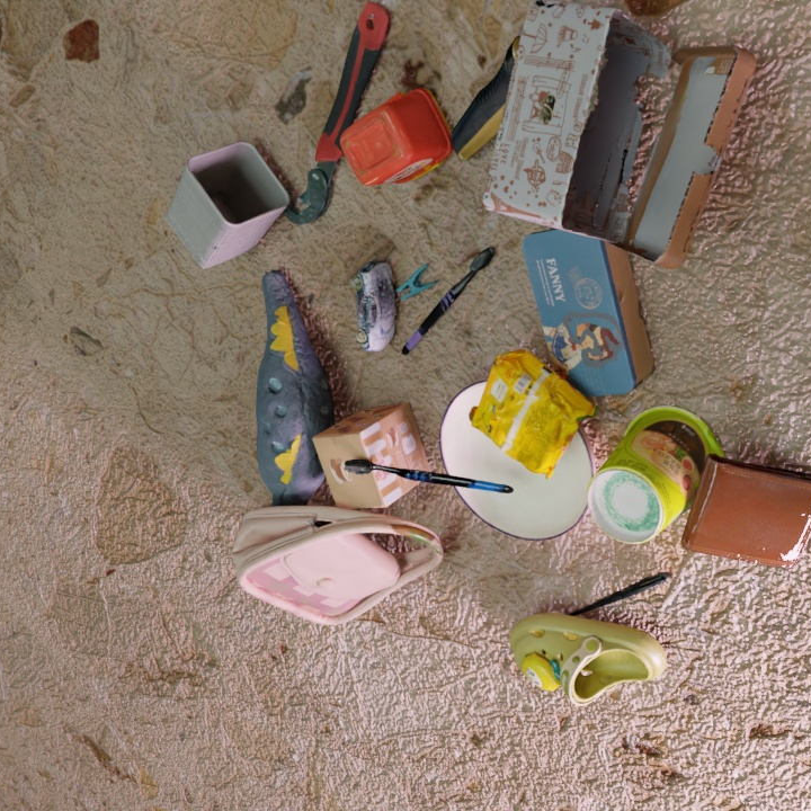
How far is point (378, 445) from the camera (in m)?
1.159
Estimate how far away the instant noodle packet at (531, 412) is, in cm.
103.0
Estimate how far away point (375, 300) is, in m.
1.128
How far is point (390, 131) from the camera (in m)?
0.993
